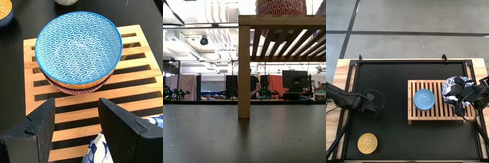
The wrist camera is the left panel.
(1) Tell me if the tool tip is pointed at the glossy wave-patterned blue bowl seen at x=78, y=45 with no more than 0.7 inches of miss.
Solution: No.
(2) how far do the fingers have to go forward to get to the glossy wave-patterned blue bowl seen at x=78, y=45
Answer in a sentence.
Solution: The glossy wave-patterned blue bowl seen at x=78, y=45 lies ahead of the gripper tips, along the gripper axis, by 5.2 inches.
